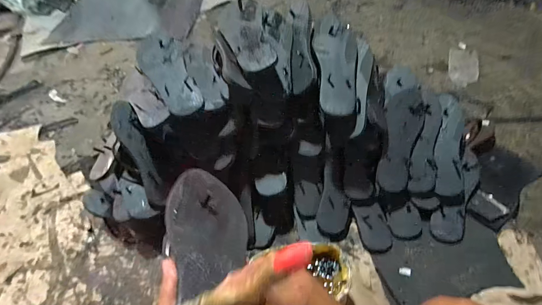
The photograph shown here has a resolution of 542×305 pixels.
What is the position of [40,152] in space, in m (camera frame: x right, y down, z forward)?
(-0.740, 0.003, 1.001)

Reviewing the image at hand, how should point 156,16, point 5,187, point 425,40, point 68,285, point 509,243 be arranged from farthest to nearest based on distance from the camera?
point 156,16
point 425,40
point 5,187
point 68,285
point 509,243

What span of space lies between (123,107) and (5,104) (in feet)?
2.952

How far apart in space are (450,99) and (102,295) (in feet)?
3.110

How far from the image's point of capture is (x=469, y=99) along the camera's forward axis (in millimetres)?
938

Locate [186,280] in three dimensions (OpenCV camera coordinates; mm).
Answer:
(-89, 138, 313)

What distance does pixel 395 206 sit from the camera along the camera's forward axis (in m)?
0.676

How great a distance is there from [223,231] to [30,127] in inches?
42.65

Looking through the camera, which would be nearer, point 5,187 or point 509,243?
point 509,243

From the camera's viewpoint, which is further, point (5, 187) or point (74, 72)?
point (74, 72)

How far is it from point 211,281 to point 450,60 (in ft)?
3.889

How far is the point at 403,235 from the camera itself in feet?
2.156

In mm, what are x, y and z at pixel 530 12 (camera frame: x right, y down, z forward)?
(1148, -617, 1235)

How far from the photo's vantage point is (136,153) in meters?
0.672

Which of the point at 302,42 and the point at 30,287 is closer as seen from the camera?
the point at 302,42

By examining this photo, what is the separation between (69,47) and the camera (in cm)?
142.3

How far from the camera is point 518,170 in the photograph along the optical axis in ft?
2.472

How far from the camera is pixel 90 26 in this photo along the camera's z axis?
1509mm

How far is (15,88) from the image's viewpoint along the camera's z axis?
127.2 centimetres

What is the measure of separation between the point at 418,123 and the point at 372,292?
0.408 m

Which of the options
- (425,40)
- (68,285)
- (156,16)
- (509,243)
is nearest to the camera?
(509,243)

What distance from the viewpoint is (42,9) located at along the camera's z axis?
5.447 feet

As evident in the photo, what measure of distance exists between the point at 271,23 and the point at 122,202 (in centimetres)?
51.9
